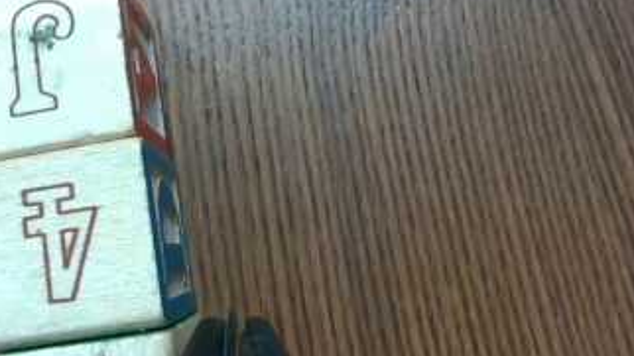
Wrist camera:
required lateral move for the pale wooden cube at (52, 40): Left
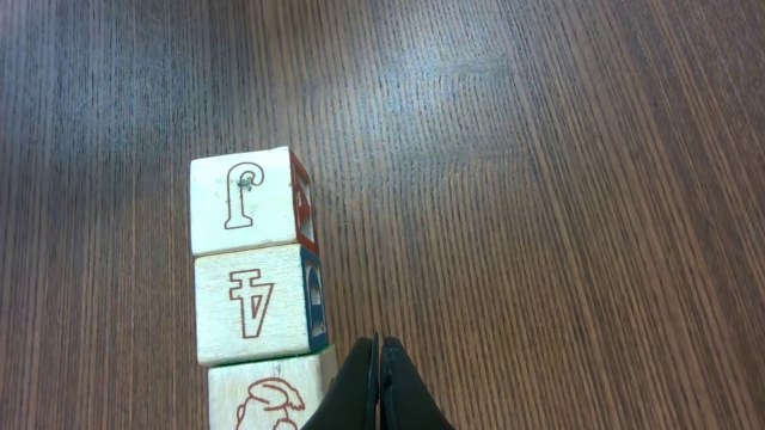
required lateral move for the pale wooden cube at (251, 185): Left
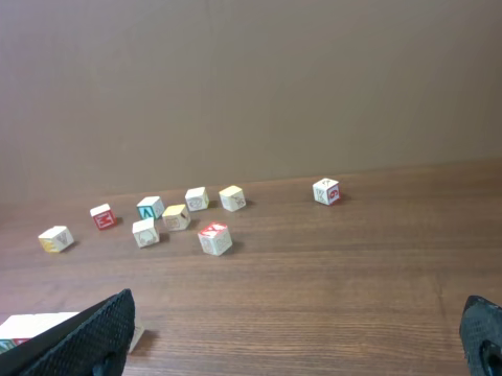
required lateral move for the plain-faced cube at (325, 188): Right
